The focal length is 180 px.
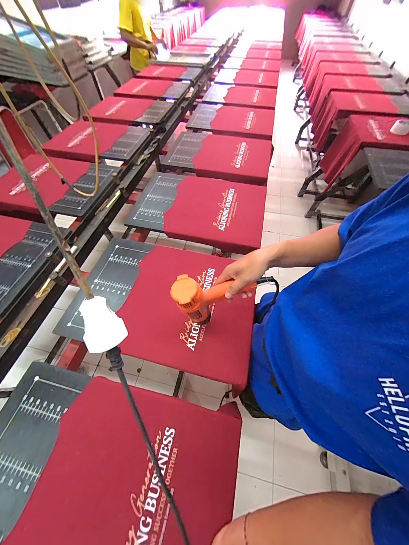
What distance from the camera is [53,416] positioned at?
457mm

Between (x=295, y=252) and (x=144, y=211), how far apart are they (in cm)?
71.1

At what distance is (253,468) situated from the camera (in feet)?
3.48

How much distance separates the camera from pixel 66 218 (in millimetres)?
873

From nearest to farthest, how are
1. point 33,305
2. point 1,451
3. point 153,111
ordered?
point 1,451
point 33,305
point 153,111

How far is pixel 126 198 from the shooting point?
92.0 centimetres

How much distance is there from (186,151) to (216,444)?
138.3 cm

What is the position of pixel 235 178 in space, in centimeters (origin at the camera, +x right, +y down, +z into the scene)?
(17.5, -52.3, 100.4)

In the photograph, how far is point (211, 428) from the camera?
1.491 feet

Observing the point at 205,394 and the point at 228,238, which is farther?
the point at 205,394

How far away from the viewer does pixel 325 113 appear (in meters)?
1.91

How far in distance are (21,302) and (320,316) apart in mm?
892

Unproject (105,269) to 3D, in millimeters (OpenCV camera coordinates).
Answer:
(-374, -10, 681)

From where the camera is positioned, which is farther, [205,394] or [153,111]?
[153,111]

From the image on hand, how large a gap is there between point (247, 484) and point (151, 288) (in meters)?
1.31

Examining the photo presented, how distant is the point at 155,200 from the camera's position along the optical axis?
889 mm

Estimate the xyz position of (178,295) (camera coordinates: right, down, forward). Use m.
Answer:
(-0.055, 0.049, 0.378)

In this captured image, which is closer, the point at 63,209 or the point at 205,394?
the point at 63,209

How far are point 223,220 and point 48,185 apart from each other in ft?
3.38

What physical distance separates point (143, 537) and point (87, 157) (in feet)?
5.30

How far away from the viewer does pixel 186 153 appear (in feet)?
3.71

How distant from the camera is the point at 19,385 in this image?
49.9 centimetres

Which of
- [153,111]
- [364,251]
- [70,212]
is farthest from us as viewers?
[153,111]
